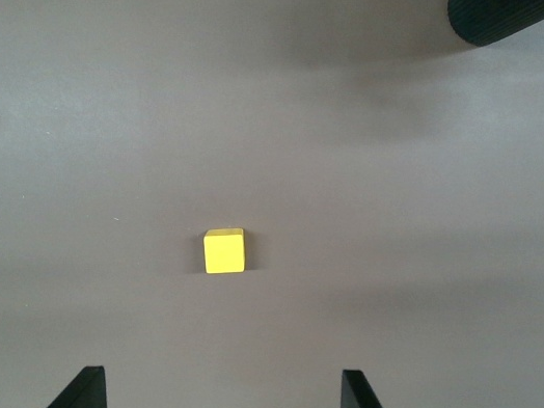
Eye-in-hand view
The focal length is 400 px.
[request] Which ways, and how much each, should the gripper shift so its fingertips land on the small bright yellow cube block @ column 224, row 242?
[reply] Left by 2.3 cm / up by 0.7 cm / forward by 35.2 cm.
